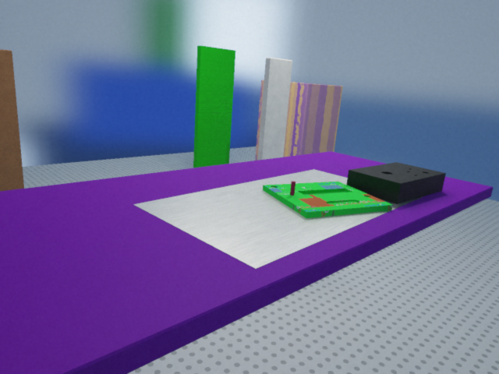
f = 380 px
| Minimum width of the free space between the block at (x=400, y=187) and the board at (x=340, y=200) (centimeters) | 0.6 |
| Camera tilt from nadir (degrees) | 74 |
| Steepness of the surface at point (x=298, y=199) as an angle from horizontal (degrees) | 0 |
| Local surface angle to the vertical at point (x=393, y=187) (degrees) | 0 |
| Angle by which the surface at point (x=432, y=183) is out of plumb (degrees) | 0 |
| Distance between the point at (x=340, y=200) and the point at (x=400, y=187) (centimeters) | 13.9 |
